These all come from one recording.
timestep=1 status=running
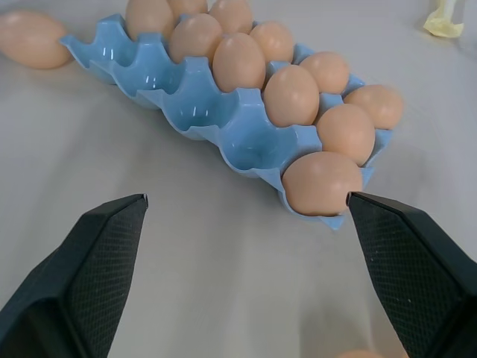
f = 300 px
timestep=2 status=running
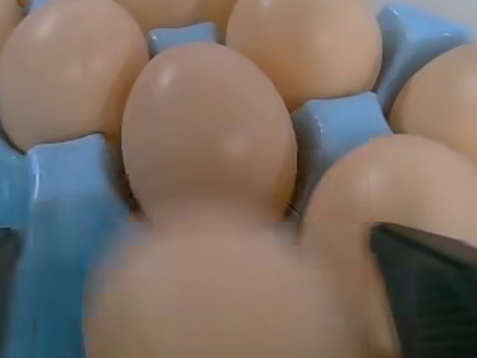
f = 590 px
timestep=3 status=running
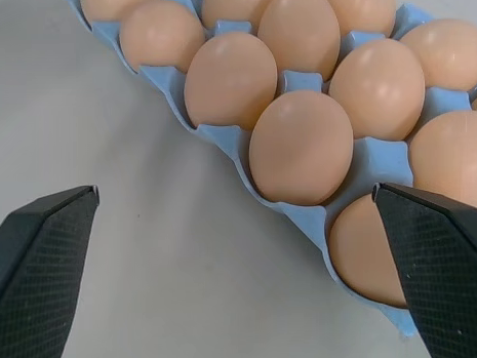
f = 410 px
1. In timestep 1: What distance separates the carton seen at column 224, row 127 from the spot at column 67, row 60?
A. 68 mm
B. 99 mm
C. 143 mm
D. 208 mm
C.
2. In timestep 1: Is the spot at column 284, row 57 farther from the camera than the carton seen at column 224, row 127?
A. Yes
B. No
A.
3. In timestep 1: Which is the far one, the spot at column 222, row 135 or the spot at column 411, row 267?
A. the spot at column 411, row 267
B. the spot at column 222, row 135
B.
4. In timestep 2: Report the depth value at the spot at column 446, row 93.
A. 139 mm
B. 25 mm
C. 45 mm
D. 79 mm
A.
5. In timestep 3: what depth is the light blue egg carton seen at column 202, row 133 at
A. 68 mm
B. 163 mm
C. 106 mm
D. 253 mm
B.
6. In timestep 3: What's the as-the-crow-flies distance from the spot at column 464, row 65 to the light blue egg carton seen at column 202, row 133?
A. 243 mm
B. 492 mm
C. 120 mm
C.
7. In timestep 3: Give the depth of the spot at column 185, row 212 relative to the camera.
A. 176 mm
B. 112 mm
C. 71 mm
A.
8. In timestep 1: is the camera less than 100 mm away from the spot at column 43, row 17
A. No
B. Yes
A.
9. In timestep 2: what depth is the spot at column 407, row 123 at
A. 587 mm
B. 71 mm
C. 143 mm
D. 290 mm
C.
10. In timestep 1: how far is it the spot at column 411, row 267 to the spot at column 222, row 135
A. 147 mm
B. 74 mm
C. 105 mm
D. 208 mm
A.
